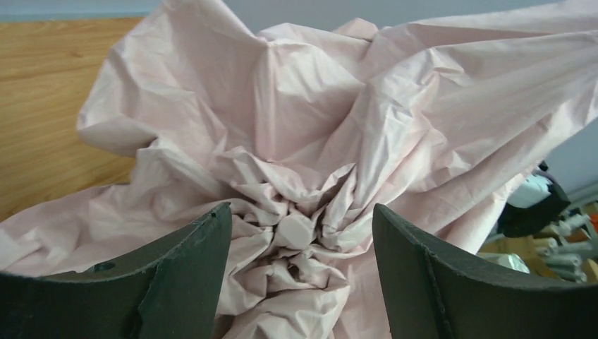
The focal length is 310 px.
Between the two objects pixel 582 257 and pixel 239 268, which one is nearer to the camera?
pixel 239 268

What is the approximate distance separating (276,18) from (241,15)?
0.393 feet

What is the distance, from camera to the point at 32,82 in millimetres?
500

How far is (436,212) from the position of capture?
0.231 meters

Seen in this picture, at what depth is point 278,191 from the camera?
192mm

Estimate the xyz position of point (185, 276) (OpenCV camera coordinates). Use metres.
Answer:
(-0.035, 0.030, 0.088)

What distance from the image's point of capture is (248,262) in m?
0.182

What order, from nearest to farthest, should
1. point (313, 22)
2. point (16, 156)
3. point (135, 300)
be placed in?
point (135, 300) → point (16, 156) → point (313, 22)

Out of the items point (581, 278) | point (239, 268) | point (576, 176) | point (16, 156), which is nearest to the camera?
point (239, 268)

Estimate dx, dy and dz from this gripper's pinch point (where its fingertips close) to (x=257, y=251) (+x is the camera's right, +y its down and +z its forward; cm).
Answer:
(-2.6, 2.9, 3.1)

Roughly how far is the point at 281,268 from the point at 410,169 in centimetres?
11.2

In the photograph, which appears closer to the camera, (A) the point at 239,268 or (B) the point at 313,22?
(A) the point at 239,268

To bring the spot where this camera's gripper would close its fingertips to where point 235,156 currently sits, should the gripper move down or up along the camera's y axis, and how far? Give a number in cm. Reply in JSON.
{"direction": "up", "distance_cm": 2.8}

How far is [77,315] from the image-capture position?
0.051 meters

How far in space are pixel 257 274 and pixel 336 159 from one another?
0.099 m

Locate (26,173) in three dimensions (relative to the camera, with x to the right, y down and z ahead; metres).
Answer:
(-0.396, 0.001, 0.429)

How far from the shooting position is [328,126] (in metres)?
0.262

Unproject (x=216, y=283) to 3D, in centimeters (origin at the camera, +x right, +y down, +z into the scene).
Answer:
(-3.5, 4.4, 12.0)

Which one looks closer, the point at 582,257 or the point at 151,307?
the point at 151,307

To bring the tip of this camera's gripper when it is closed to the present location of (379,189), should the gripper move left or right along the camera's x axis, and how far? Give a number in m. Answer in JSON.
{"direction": "right", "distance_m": 0.052}

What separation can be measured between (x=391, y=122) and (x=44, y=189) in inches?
19.36

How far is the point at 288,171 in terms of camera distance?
0.203 m

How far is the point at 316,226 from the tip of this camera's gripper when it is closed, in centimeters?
4.7

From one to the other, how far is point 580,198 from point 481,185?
2.156 ft

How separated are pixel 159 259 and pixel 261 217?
0.108 metres

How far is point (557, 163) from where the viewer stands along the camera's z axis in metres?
0.649

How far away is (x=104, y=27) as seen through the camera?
64.9 centimetres
